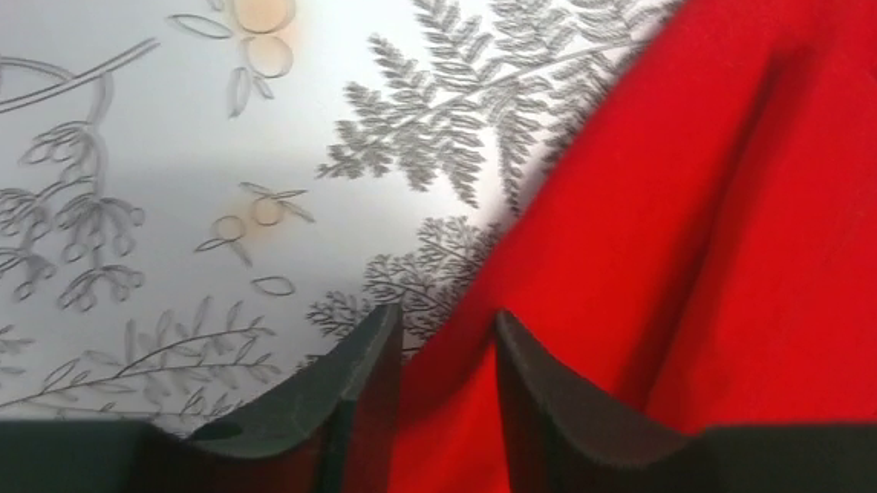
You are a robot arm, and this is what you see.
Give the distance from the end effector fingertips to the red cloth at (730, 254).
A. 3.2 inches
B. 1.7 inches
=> A.
